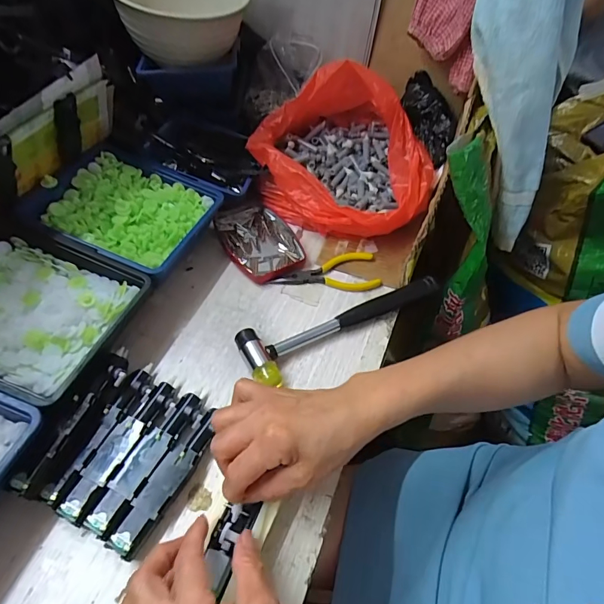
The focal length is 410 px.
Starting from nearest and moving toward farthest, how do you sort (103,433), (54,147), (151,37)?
(103,433)
(54,147)
(151,37)

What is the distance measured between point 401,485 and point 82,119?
523 mm

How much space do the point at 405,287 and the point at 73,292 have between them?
0.341m

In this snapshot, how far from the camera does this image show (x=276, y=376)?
1.234 feet

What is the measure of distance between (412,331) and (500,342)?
0.272m

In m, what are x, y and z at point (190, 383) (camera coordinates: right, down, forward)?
(-0.105, 0.076, 0.385)

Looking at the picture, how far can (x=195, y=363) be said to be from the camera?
400 millimetres

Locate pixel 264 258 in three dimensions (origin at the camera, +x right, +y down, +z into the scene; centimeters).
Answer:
(-4.5, -5.3, 49.5)

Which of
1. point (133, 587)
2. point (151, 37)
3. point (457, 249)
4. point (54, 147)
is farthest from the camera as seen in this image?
point (457, 249)

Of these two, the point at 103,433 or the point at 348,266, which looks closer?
the point at 103,433

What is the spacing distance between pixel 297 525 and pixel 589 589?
18.7 centimetres

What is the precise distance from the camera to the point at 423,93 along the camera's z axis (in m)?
0.562

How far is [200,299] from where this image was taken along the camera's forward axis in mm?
453

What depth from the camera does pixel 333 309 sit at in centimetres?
44.4

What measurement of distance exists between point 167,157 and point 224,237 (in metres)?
0.131

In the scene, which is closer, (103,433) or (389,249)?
(103,433)

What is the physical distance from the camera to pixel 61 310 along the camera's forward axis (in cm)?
37.1

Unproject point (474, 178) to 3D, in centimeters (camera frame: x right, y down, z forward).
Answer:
(17.3, -12.4, 41.2)

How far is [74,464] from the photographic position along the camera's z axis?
1.042ft

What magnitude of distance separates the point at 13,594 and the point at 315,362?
0.931ft

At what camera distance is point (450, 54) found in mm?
491

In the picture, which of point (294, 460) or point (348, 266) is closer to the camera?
point (294, 460)

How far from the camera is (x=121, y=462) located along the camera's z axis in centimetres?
32.0
